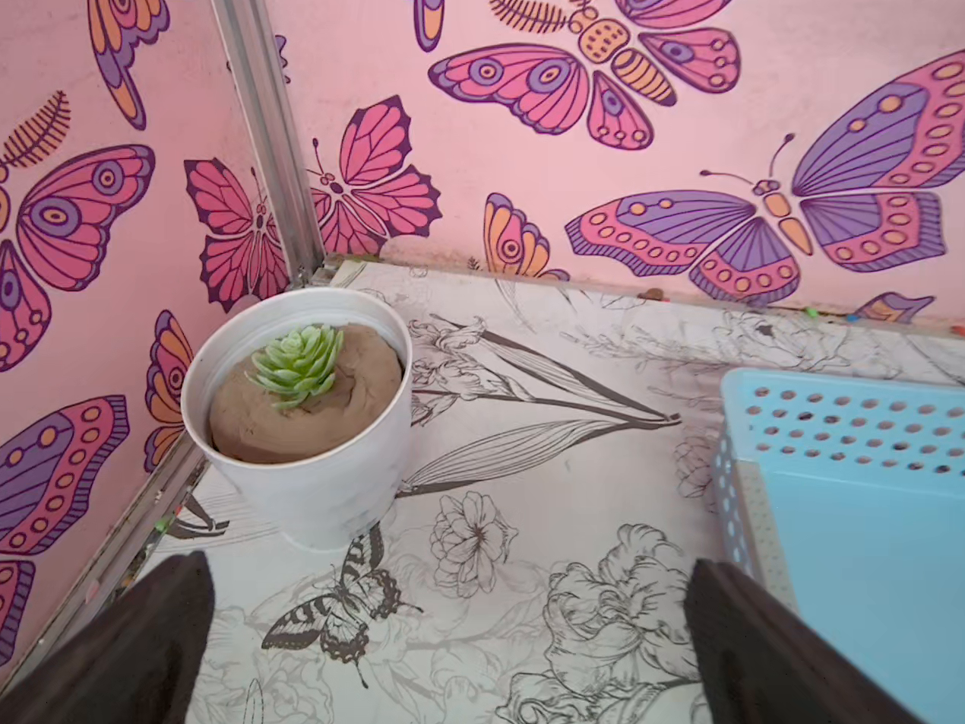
Moving forward 30 centimeters, would the gripper's fingertips go farther than the plant pot seen at (326, 494)? (yes/no) yes
The plant pot seen at (326, 494): move left or right to align with the gripper? right
